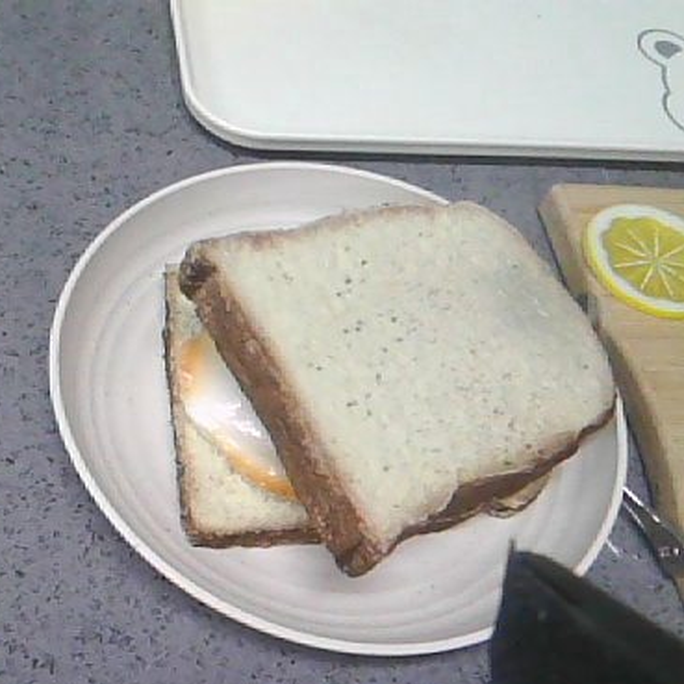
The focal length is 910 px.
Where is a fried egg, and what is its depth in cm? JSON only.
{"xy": [225, 418], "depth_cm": 29.5}
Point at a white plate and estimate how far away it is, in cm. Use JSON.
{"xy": [430, 597], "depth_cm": 29.1}
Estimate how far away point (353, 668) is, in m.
0.28
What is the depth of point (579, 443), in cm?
29.7
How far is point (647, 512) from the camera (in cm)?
32.0
